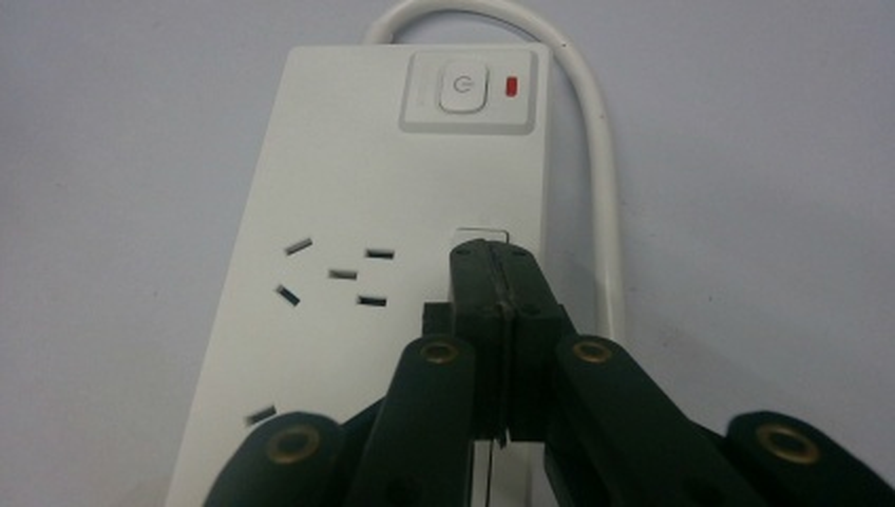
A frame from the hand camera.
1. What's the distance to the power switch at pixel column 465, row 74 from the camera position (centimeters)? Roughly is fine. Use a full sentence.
The z-distance from the camera to the power switch at pixel column 465, row 74 is 13 centimeters.
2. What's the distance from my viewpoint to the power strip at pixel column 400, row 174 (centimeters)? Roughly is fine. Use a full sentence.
In camera coordinates, the power strip at pixel column 400, row 174 has a depth of 13 centimeters.
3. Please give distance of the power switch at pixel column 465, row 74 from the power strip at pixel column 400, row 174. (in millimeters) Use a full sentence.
In the real scene, the power switch at pixel column 465, row 74 and the power strip at pixel column 400, row 174 are separated by 35 millimeters, point to point.
